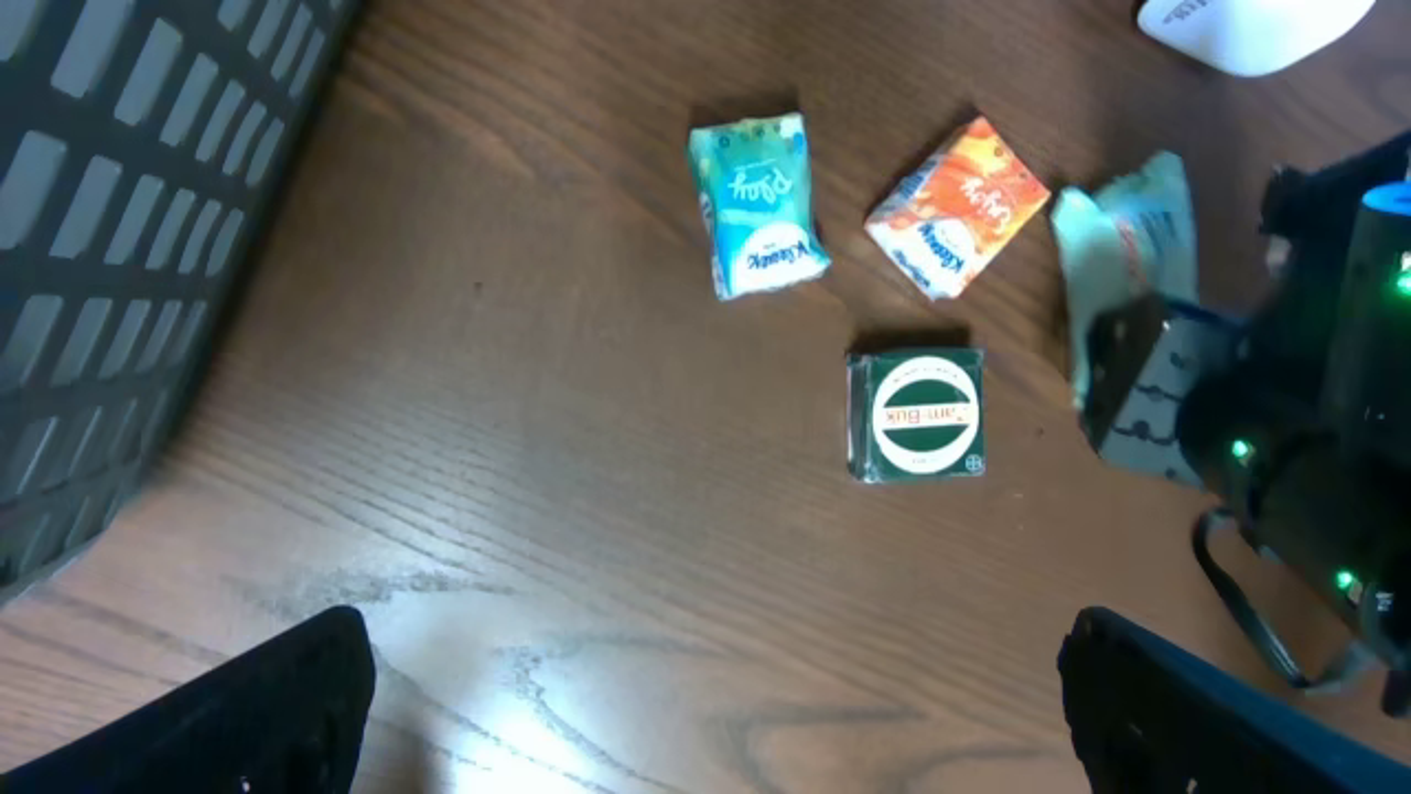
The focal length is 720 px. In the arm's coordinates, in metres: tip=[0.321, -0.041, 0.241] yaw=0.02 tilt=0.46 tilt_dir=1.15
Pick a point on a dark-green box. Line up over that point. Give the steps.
Dark-green box: at (913, 387)
Going straight down, the gripper lands at: (599, 446)
Error right in the picture ≈ 0.147 m
Error up in the picture ≈ 0.030 m
Picture right, in the arm's axes = (cos(yaw), sin(yaw)) = (cos(0.02), sin(0.02)) = (1.000, 0.020)
Picture up, in the arm's axes = (-sin(yaw), cos(yaw)) = (-0.020, 1.000)
Move = error right × picture right + error up × picture up = 0.147 × (1.000, 0.020) + 0.030 × (-0.020, 1.000) = (0.146, 0.033) m
New position = tip + move = (0.321, -0.041) + (0.146, 0.033) = (0.467, -0.008) m
Length of the move = √(0.146² + 0.033²) = 0.150 m
Lined up before moving (within 0.02 m)? 0.150 ≥ 0.02, so no
